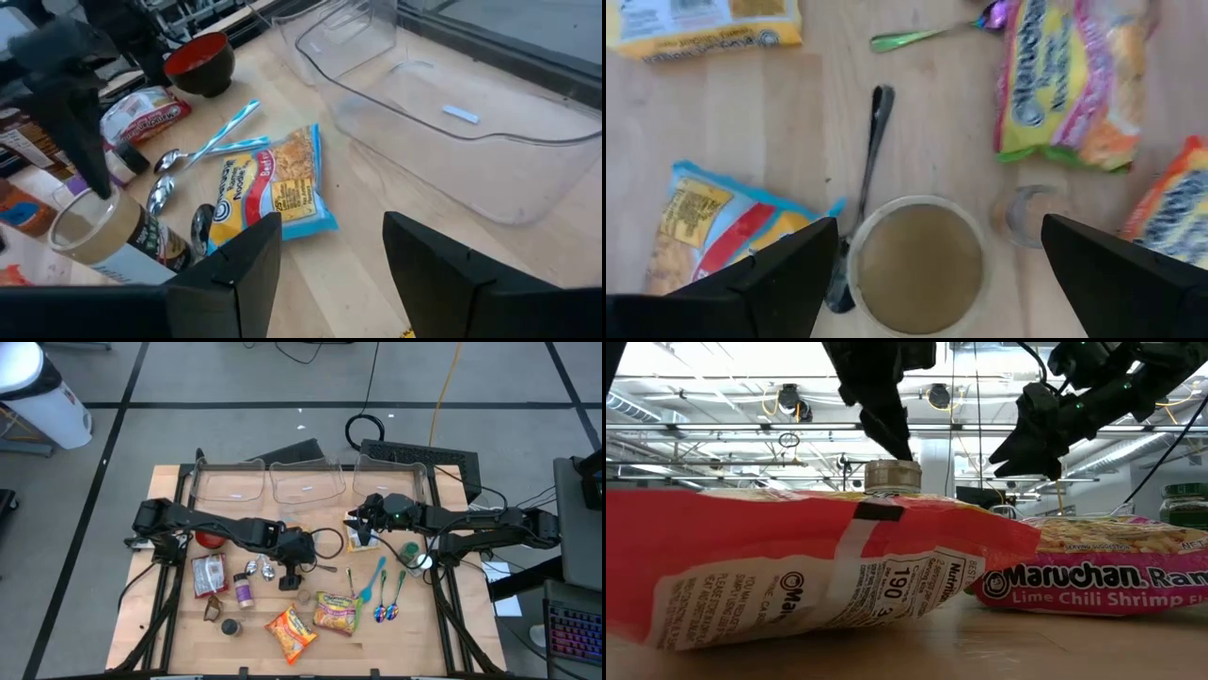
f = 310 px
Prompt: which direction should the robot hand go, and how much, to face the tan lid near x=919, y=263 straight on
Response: 6 mm to the left; 21 mm down

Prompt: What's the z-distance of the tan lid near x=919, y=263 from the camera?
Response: 123 mm

